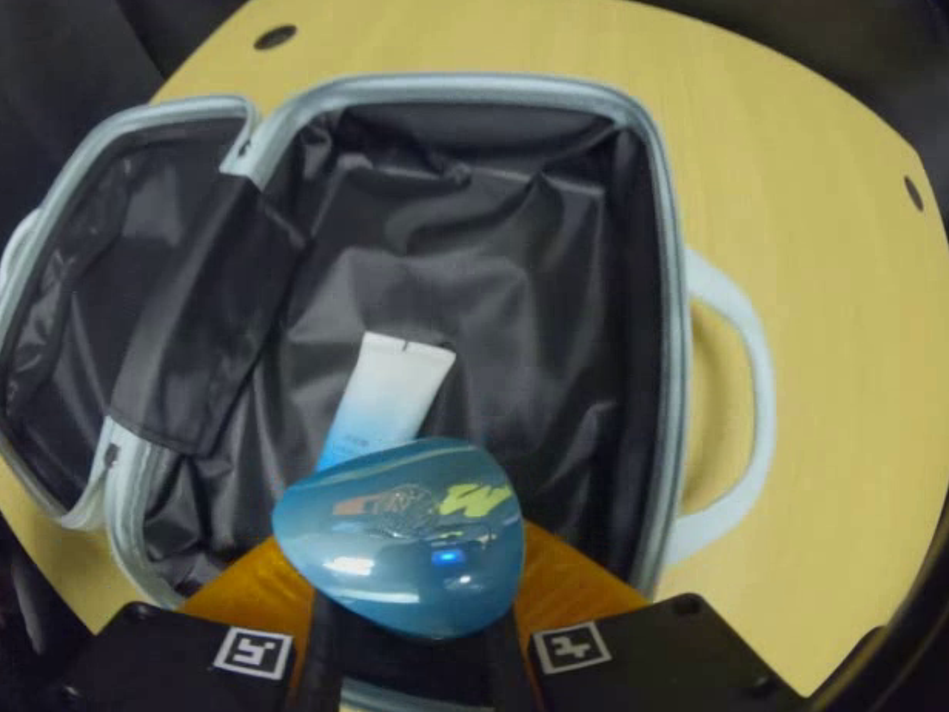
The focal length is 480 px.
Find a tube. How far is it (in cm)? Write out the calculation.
Location: (384, 396)
Opposite edges: (342, 395), (422, 424)
Size in the image = √((422 − 342)² + (424 − 395)²) = 85 px
Physical size ≈ 4.4 cm
Depth = focal length × physical size ÷ size in the image = 480 × 4.4 ÷ 85 = 24.8 cm
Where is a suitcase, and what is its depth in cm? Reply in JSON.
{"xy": [669, 342], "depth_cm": 16.6}
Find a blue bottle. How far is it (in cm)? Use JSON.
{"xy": [399, 543], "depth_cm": 8.1}
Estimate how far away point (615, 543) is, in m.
0.160
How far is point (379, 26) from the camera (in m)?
0.454
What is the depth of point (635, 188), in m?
0.227
